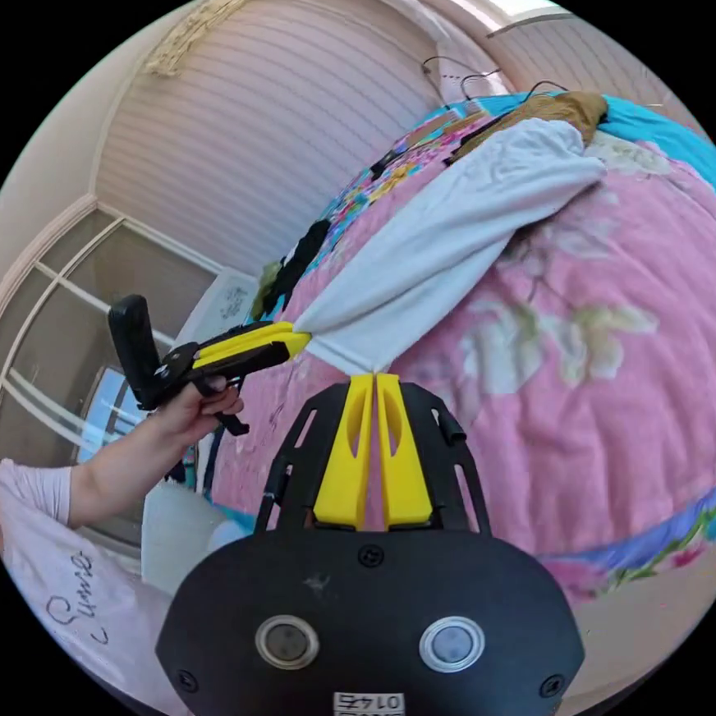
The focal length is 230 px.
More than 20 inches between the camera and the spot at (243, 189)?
Yep
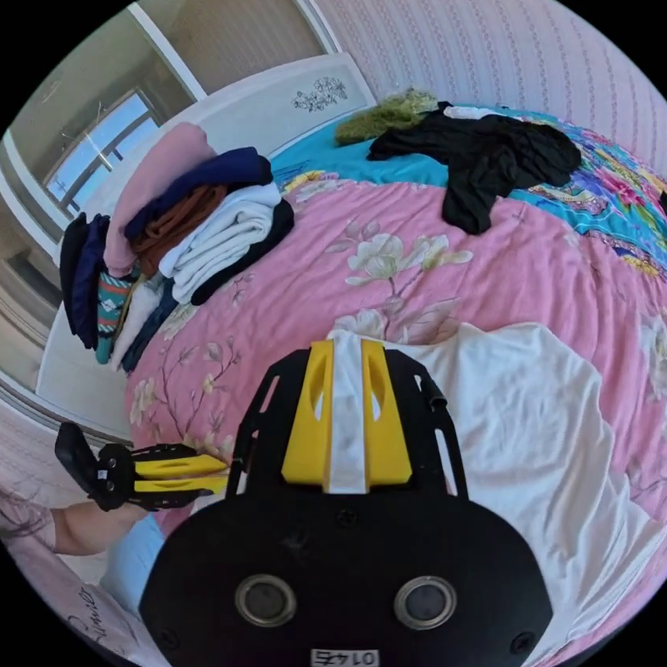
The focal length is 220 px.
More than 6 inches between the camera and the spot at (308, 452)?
Nope
